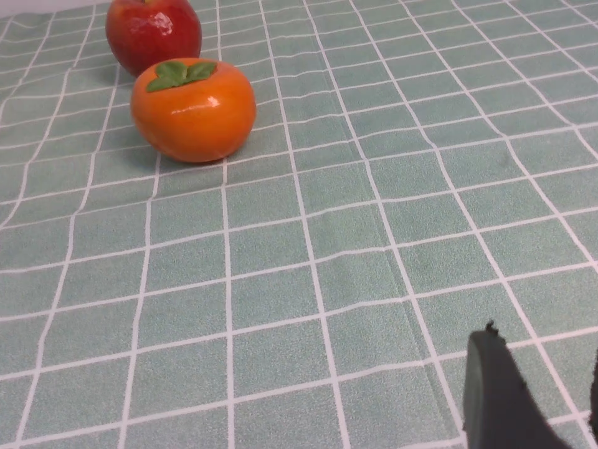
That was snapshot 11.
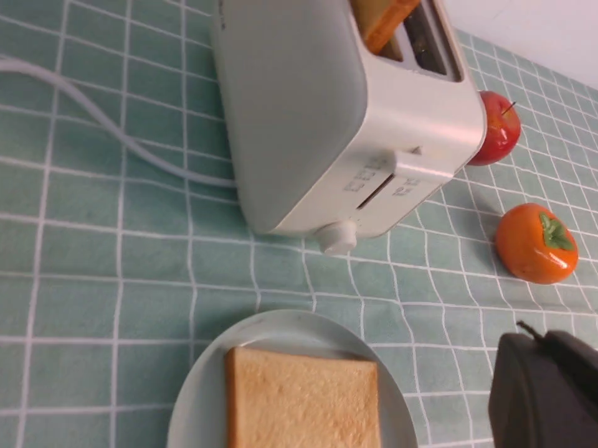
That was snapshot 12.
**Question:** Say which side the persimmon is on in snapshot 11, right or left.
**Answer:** left

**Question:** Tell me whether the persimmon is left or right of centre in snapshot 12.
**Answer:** right

